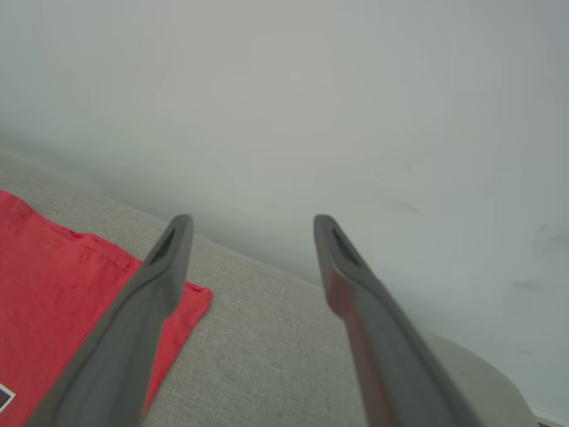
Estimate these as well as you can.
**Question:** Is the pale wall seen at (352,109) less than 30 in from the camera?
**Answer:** Yes.

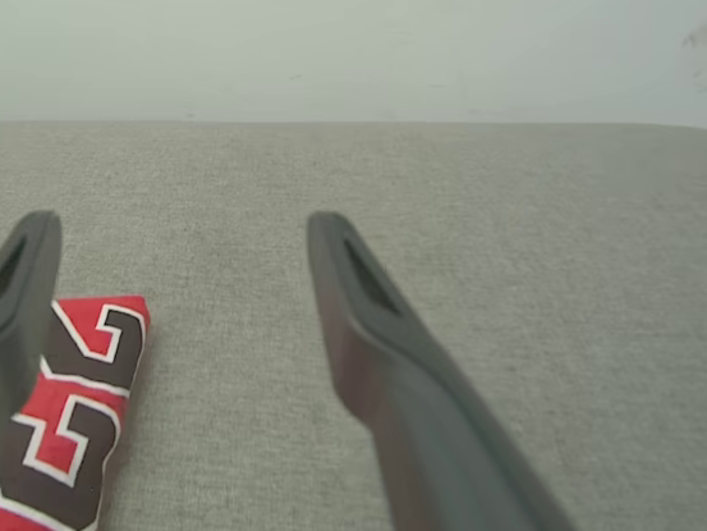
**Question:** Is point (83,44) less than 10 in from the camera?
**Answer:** No.

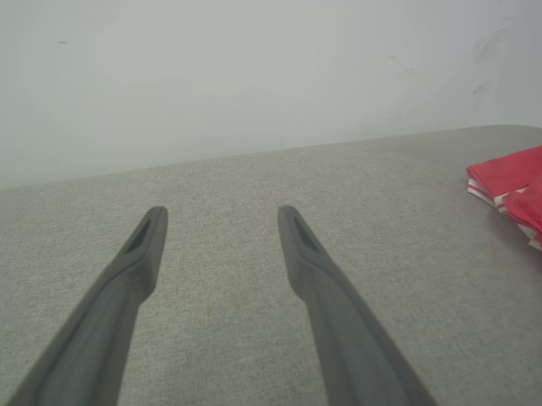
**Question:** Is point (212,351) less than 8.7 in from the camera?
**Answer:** Yes.

